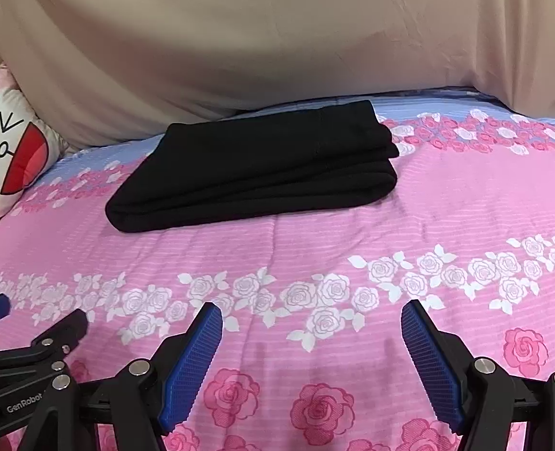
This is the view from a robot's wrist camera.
Input: Is it the spot at [378, 234] or the pants at [257, 167] that's farther from the camera? Tell me briefly.
Output: Looks like the pants at [257, 167].
Input: how far the pink bedsheet at [454, 205] from the pants at [257, 167]
Measure in cm. Tell me briefly.
Output: Around 19.8 centimetres.
Input: camera to the pink bedsheet at [454, 205] distance pls
Measure in cm. Tell me briefly.
Output: 25.5 centimetres.
